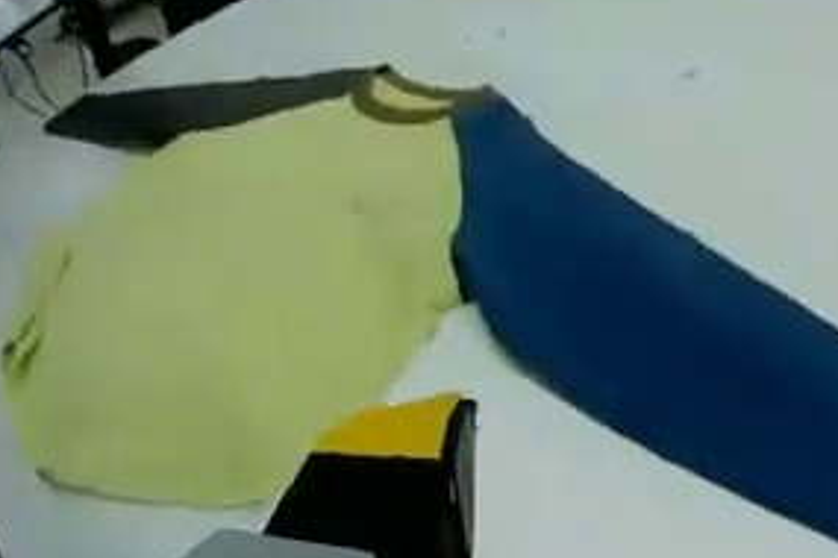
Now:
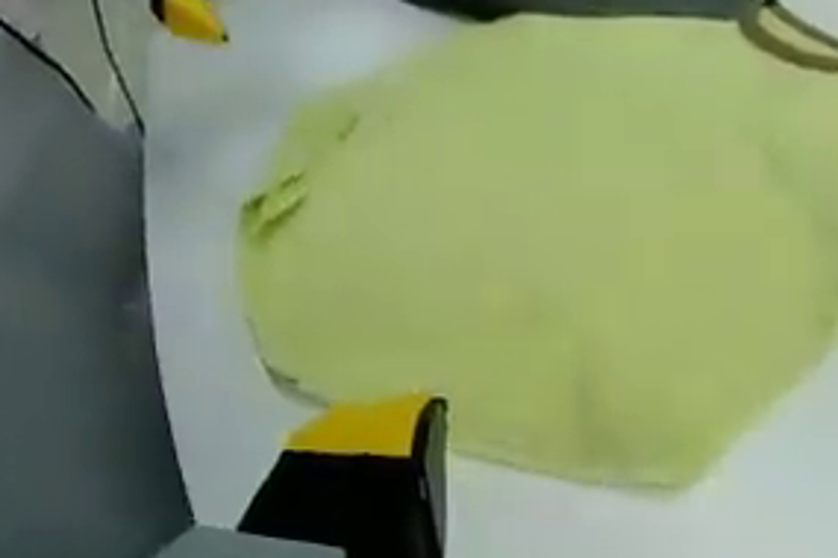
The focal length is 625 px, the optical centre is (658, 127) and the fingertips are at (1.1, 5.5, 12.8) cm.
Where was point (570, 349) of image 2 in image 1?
[223, 414]
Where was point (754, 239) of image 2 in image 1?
[347, 288]
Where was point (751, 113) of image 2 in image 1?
[356, 177]
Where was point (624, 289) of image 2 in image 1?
[255, 353]
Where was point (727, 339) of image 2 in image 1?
[325, 376]
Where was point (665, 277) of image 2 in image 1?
[282, 336]
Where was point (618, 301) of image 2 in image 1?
[251, 364]
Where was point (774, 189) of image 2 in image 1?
[369, 240]
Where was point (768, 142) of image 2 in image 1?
[368, 200]
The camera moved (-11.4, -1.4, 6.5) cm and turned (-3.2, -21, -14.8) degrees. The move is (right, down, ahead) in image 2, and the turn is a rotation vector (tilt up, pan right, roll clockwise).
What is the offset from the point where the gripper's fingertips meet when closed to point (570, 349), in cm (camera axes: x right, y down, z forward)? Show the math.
In image 1: (223, 414)
Lens distortion: too large to triangulate
Depth ≈ 24.5 cm
Right of the camera ≈ -3.6 cm
Down from the camera ≈ 9.2 cm
From the fingertips = (right, down, depth) − fingertips = (-3.6, 9.2, 24.5) − (1.1, 5.5, 12.8) = (-4.7, 3.7, 11.7) cm
Between the fingers? no
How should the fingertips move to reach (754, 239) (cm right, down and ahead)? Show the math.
In image 1: (347, 288)
Lens distortion: too large to triangulate
Depth ≈ 29.7 cm
Right of the camera = (x − centre x) × depth / focal length = (754 − 658) × 29.7 / 625 = 4.6 cm
Down from the camera = (y − centre y) × depth / focal length = (239 − 127) × 29.7 / 625 = 5.3 cm
From the fingertips = (right, down, depth) − fingertips = (4.6, 5.3, 29.7) − (1.1, 5.5, 12.8) = (3.5, -0.2, 16.9) cm
Between the fingers? no
